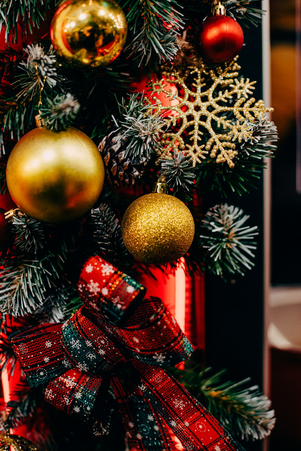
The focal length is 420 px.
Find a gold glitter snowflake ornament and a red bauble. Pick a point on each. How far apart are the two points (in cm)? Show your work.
Gold glitter snowflake ornament: at (206, 112), depth: about 35.5 cm
Red bauble: at (219, 38), depth: about 33.9 cm
Offset in the image plane: about 5.6 cm
Depth offset = 35.5 - 33.9 = 1.6 cm
Straight-line distance = sqrt(offset in the image plane^2 + depth offset^2) = sqrt(5.6^2 + 1.6^2) = 5.8 cm
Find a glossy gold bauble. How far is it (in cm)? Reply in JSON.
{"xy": [55, 174], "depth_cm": 29.2}
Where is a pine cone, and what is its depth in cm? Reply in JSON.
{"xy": [119, 161], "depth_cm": 33.4}
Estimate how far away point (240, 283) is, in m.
0.523
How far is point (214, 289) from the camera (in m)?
0.531
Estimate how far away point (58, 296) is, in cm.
37.9
